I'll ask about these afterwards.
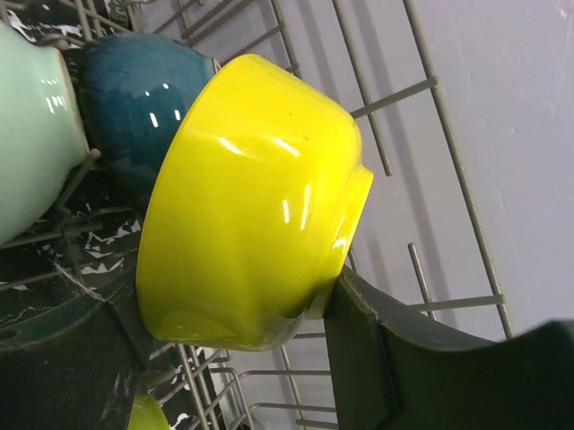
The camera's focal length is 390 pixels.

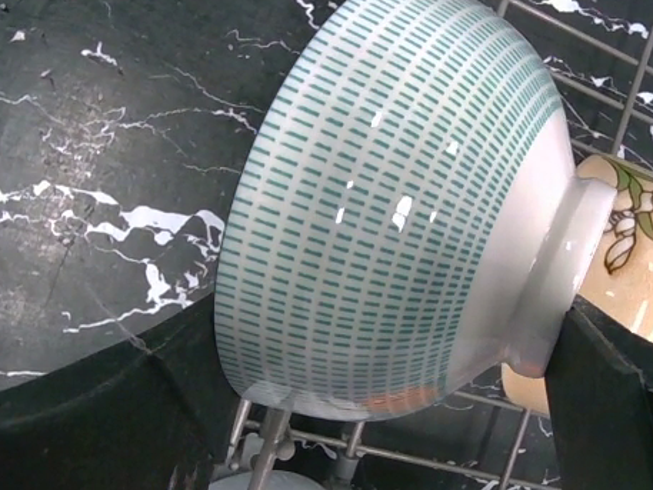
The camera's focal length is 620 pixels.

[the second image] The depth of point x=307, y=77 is 107 millimetres.
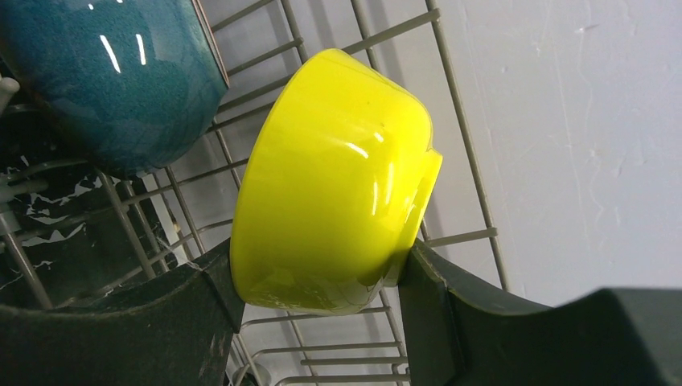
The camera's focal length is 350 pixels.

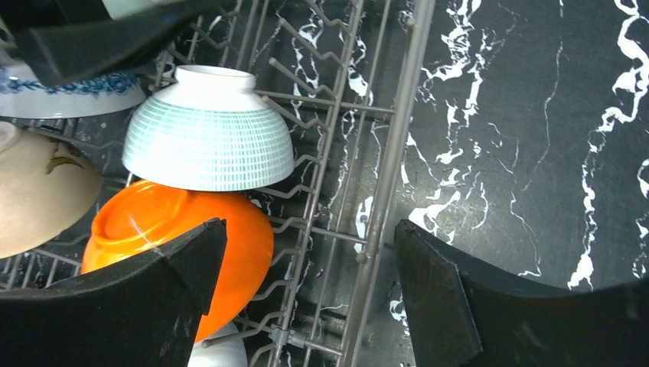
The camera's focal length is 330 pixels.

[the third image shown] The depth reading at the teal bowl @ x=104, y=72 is 149 millimetres.
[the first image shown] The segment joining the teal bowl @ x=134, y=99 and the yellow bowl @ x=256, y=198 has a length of 145 millimetres.
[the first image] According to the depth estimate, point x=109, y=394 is 90 millimetres from the camera.
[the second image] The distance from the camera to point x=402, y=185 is 105 millimetres.
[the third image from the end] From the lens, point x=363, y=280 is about 109 millimetres away.
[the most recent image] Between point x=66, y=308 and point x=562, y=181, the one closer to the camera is point x=66, y=308.
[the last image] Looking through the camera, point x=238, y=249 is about 185 millimetres away.
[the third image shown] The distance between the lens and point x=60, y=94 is 143 millimetres.
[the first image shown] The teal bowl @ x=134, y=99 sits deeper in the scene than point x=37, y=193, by 51 millimetres.
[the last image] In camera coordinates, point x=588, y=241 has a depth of 261 millimetres.
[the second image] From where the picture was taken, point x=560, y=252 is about 117 millimetres away.
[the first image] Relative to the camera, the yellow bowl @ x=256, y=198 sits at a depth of 103 millimetres.
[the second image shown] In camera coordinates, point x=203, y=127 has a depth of 322 millimetres.
